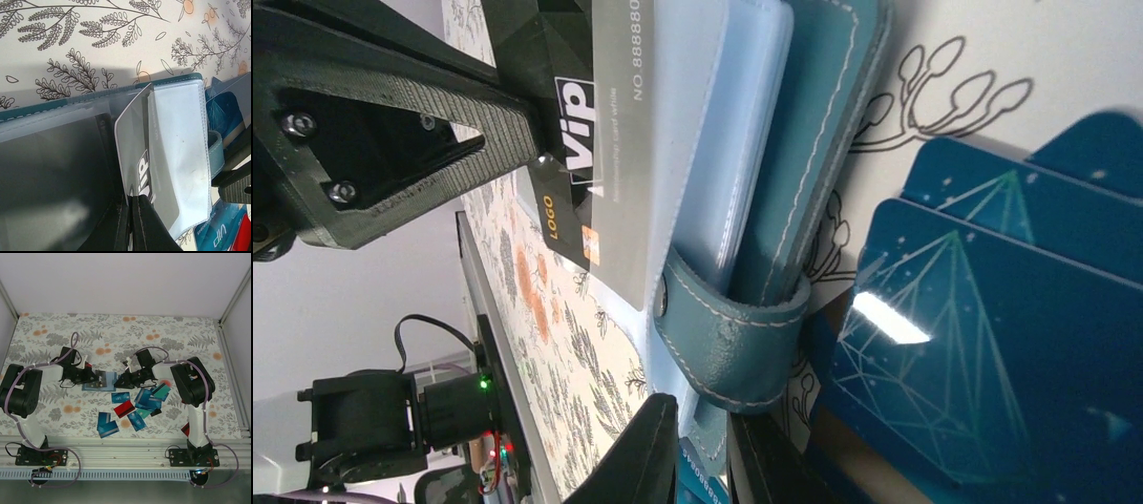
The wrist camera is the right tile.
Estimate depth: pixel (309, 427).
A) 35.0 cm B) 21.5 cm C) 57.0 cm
A
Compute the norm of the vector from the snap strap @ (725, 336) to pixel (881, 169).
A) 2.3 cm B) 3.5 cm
B
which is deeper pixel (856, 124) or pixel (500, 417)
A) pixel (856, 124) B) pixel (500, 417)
B
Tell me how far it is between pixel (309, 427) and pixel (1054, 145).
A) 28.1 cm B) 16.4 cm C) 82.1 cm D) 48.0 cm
D
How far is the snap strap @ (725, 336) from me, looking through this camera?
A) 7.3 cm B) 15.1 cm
A
